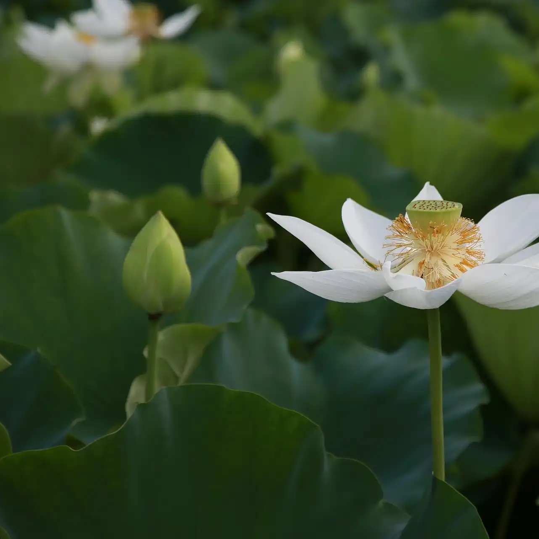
How much more distant from the viewpoint is the large green leaf near (355, 397) than the white lotus flower near (445, 254)?
1: 2.6 inches
2: 1.2 inches
3: 5.7 inches
3
How far would I have to move to get from the white lotus flower near (445, 254) to the large green leaf near (355, 397) in a straight line?
1: 4.5 inches
2: 2.6 inches
3: 1.5 inches
4: 7.8 inches
4
Which is more close to camera, the surface at (84, 271) or the surface at (175, 291)?
1: the surface at (175, 291)
2: the surface at (84, 271)
1
